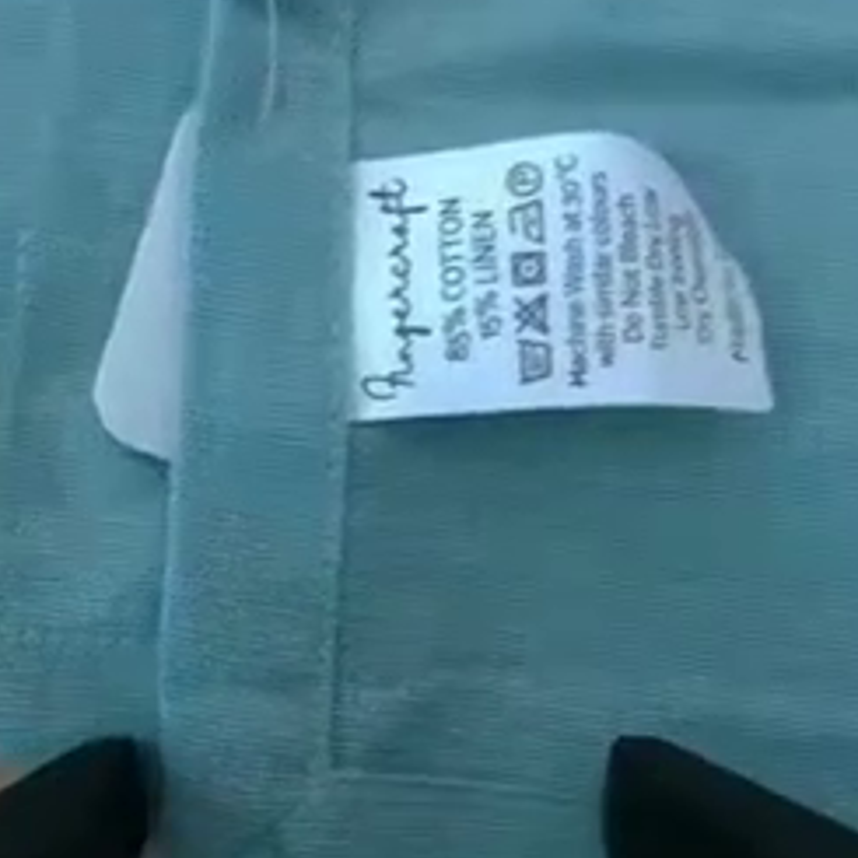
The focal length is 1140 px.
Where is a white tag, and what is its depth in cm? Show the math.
Position in the image: (555, 295)
Edge pixels: (356, 279), (741, 271)
Size in the image = sqrt((741 - 356)^2 + (279 - 271)^2) = 385 px
Physical size ≈ 3.9 cm
Depth = focal length * physical size / size in the image = 1140 * 3.9 / 385 = 11.5 cm
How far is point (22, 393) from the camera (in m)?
0.109
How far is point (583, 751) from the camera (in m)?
0.109
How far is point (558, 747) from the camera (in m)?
0.109
